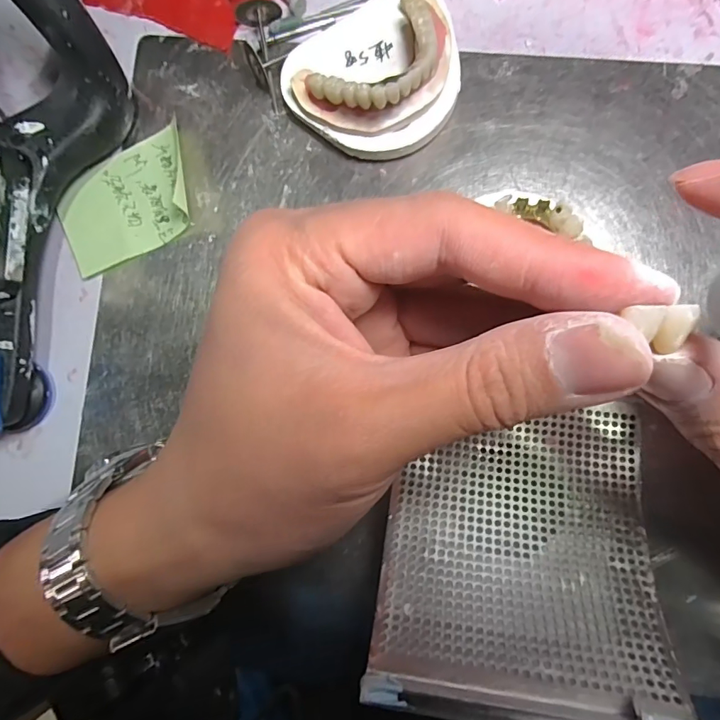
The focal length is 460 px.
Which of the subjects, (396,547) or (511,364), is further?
(396,547)

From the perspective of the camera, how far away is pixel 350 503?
102 millimetres

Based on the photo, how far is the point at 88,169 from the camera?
0.227 meters

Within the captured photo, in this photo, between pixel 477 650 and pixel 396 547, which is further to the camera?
pixel 396 547

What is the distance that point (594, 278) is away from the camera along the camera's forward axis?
0.081 metres

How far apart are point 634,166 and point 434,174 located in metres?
0.086

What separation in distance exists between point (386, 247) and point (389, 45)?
15.9 centimetres

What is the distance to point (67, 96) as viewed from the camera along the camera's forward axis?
8.26 inches

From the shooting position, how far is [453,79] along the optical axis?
19.6 cm

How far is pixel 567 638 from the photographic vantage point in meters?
0.151

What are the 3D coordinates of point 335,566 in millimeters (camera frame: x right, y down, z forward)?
(-10, 91, 208)

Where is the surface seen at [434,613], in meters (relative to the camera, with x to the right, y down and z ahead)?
(0.026, 0.086, 0.159)

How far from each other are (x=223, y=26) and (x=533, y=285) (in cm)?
22.5

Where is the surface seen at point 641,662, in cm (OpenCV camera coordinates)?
(9.0, 9.7, 14.6)

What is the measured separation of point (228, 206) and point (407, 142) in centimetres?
8.8

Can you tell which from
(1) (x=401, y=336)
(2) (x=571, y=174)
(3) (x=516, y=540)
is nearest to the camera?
(1) (x=401, y=336)

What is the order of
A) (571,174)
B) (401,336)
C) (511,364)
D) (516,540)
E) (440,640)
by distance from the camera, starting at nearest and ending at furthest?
(511,364) < (401,336) < (440,640) < (516,540) < (571,174)

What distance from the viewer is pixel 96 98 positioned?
210 mm

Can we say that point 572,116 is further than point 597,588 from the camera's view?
Yes

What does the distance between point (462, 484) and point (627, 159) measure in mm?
157

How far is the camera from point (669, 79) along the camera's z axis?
194mm

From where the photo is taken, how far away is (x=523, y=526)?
177 millimetres

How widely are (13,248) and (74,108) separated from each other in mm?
67
